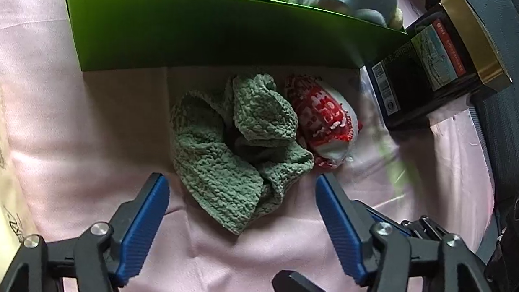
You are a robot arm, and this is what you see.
If the green knitted cloth near <239, 157> were picked up and set down at the green box near <120, 27>, which way would it have moved across the image: left or right?
left
For grasp planning: is the width of the green knitted cloth near <239, 157> more than 1 inch?
yes
In the image, should the green knitted cloth near <239, 157> move up or down to reach the green box near <120, 27>?
up
